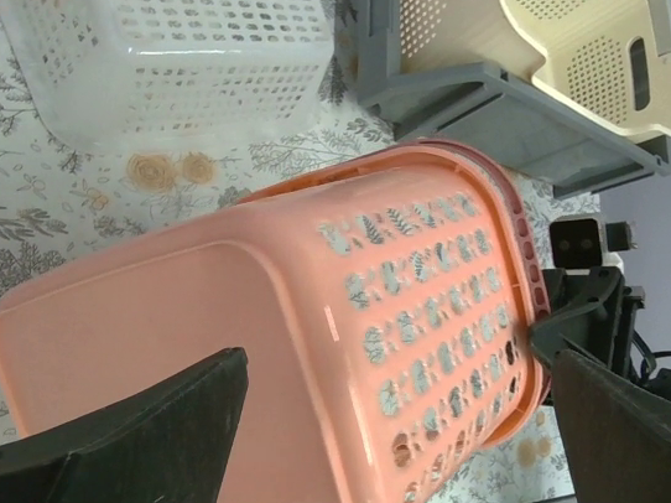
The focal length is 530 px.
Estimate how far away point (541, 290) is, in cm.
33.7
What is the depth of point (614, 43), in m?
0.79
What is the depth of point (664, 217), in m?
0.91
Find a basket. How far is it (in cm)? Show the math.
Position in the image: (159, 63)
Edge pixels: (22, 69), (324, 69)
Apparent size = 324 - 22 = 302 px
Real size ≈ 23.7 cm
Distance from the camera = focal length * real size / apparent size = 530 * 23.7 / 302 = 41.6 cm
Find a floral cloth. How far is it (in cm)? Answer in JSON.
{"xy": [1, 203], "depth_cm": 38.8}
